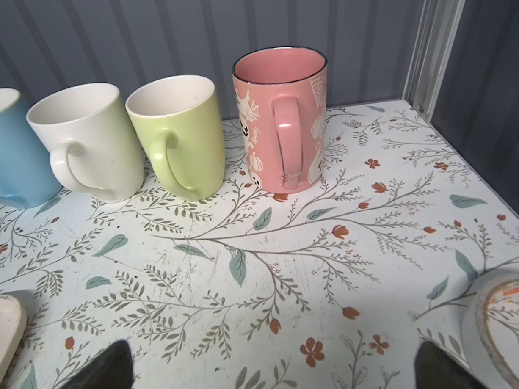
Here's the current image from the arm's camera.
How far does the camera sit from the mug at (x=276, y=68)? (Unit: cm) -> The mug at (x=276, y=68) sits about 28.7 centimeters away.
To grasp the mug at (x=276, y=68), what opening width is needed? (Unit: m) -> Probably around 0.076 meters.
